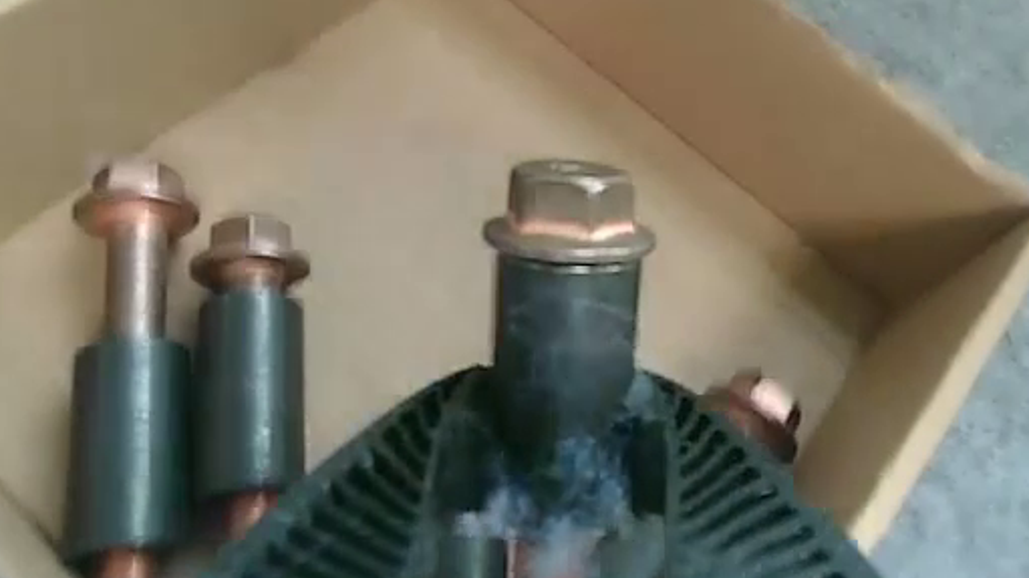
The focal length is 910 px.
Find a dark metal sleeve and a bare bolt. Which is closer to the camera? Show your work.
Dark metal sleeve: pixel (127, 474), depth ≈ 13.8 cm
Bare bolt: pixel (570, 212), depth ≈ 9.8 cm
Comparison: 9.8 < 13.8
Closer to the camera: bare bolt
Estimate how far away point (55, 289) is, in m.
0.164
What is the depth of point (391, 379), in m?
0.170
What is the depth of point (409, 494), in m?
0.098
